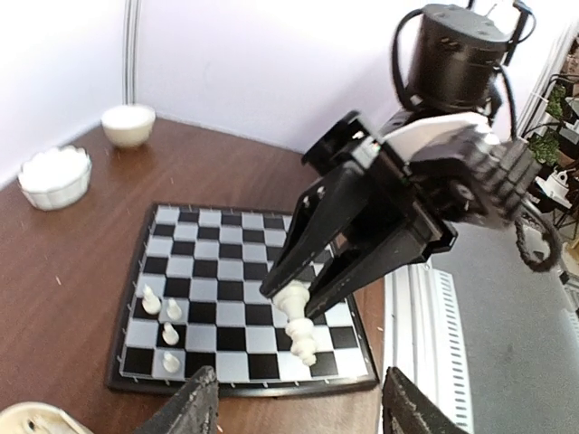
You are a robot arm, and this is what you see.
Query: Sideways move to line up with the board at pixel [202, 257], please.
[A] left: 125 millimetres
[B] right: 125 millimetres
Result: [A]
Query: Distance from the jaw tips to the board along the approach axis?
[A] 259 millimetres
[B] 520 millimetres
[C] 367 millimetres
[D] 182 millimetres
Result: [A]
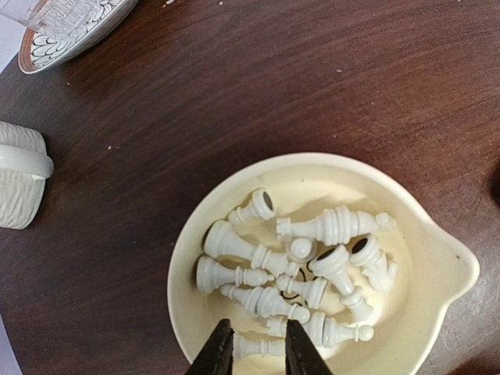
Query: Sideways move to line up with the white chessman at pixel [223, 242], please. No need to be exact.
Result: Left: 18 millimetres.
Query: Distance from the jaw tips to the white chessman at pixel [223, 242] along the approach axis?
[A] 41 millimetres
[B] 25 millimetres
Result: [A]
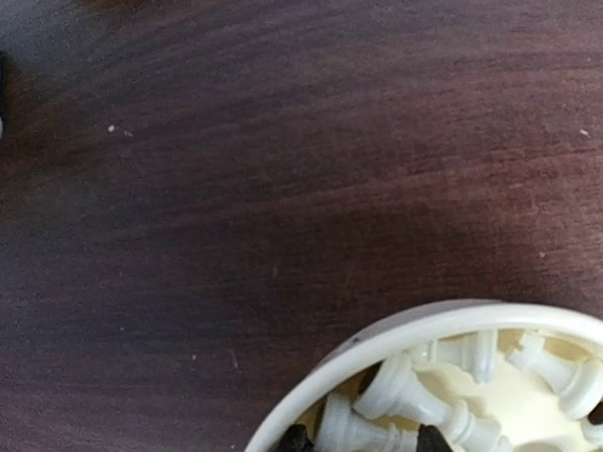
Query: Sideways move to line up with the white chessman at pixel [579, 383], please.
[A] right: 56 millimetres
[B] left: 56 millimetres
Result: [A]
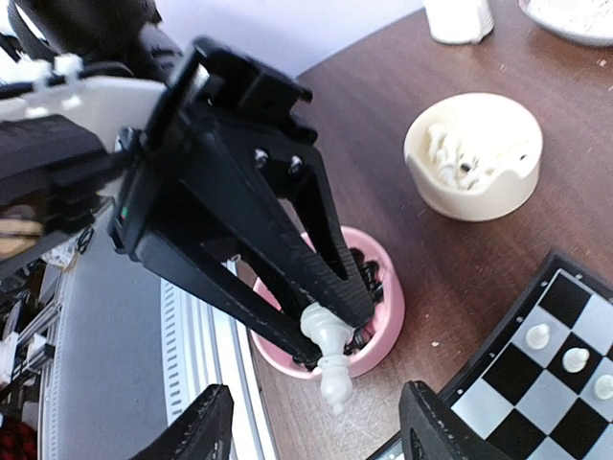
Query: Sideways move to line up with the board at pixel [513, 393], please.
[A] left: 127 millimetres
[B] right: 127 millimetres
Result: [B]
